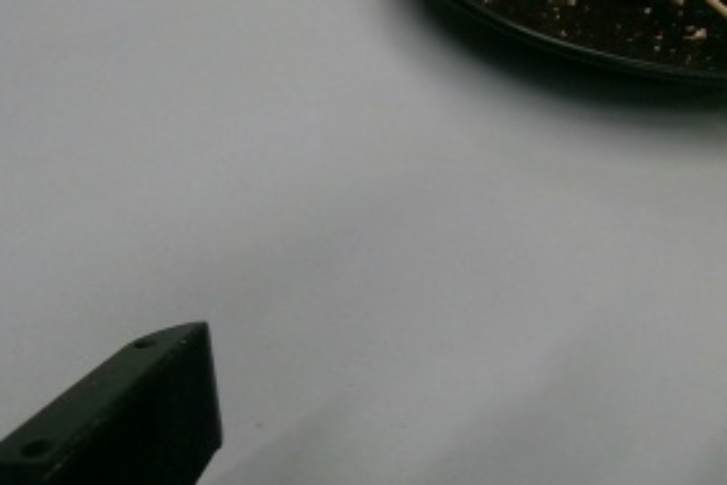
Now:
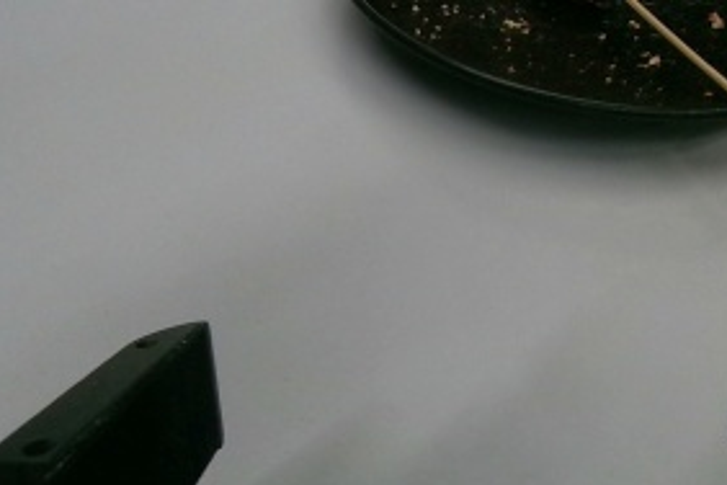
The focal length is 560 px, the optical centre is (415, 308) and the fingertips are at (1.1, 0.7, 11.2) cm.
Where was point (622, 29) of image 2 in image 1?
[666, 4]
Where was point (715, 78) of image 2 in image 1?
out of view
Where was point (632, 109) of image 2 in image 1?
[687, 72]
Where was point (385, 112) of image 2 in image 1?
[433, 74]
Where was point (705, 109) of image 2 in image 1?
out of view
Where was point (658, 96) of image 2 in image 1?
[708, 64]
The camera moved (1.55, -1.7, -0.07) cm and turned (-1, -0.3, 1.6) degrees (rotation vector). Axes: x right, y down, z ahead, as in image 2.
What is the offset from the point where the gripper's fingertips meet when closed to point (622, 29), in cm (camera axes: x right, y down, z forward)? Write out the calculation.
Match in image 1: (666, 4)
Lens distortion: small
Corrected for the turn = (666, 4) rotated by (1, 0.3, -1.6) degrees = (663, -17)
Disparity in y = -17 - 29 = -46 px
Pixels from centre = -17 - 308 = -325 px
Depth = (focal length * move down - pixels from centre * move ahead) / disparity = (560 * (-1.7) - (-325) * (-0.07)) / (-46) = (-952 - 22.75) / (-46) = -974.75 / (-46) = 21.2 cm
Right of the camera ≈ 7.9 cm
Down from the camera ≈ -10.7 cm
Offset = (right, down, depth) - fingertips = (7.9, -10.7, 21.2) - (1.1, 0.7, 11.2) = (6.8, -11.4, 10.0) cm
Between the fingers? no
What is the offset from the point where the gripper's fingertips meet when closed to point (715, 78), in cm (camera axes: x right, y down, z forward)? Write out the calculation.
Match in image 1: out of view, so can't triangulate
Depth by eye ≈ 17.1 cm
Right of the camera ≈ 9.3 cm
Down from the camera ≈ -7.1 cm
Offset = (right, down, depth) - fingertips = (9.3, -7.1, 17.1) - (1.1, 0.7, 11.2) = (8.2, -7.8, 5.9) cm
Between the fingers? no
